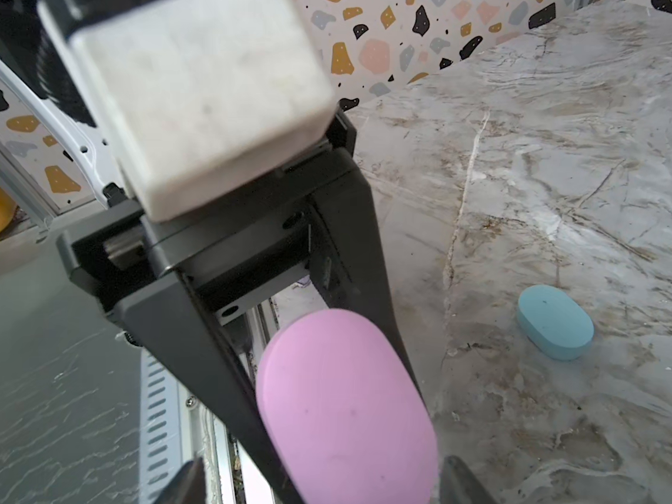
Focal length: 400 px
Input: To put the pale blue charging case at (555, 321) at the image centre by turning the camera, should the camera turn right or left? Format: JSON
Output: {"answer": "right"}
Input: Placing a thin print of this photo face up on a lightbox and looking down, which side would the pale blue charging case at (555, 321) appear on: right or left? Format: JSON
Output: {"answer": "right"}
